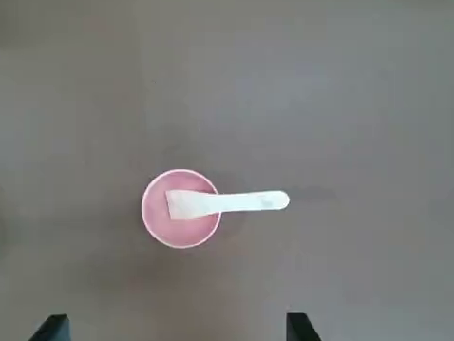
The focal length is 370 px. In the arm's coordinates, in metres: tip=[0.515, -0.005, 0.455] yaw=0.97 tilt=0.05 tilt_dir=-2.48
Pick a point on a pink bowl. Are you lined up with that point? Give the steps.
Pink bowl: at (176, 234)
Spot straight below the gripper: (210, 195)
Error right in the picture ≈ -0.056 m
Error up in the picture ≈ -0.062 m
Picture right, in the arm's axes = (cos(yaw), sin(yaw)) = (cos(0.97), sin(0.97)) = (0.565, 0.825)
Picture up, in the arm's axes = (-sin(yaw), cos(yaw)) = (-0.825, 0.565)
Move = error right * picture right + error up * picture up = -0.056 * (0.565, 0.825) + (-0.062) * (-0.825, 0.565) = (0.020, -0.081) m
New position = tip + move = (0.515, -0.005) + (0.020, -0.081) = (0.535, -0.086) m
Length of the move = sqrt(0.020^2 + (-0.081)^2) = 0.083 m
Lined up (within 0.02 m)? 0.083 >= 0.02, so no
